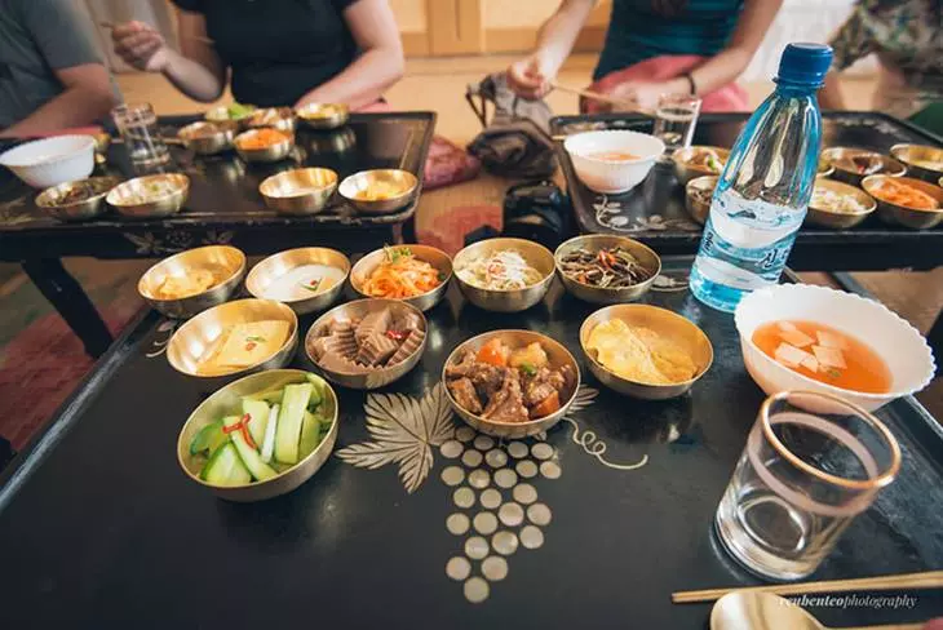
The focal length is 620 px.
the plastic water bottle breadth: 63 mm
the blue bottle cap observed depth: 360 mm
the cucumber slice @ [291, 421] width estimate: 14 mm
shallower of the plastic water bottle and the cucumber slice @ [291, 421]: the cucumber slice
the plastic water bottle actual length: 200 mm
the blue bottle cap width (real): 31 mm
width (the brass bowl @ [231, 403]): 96 mm
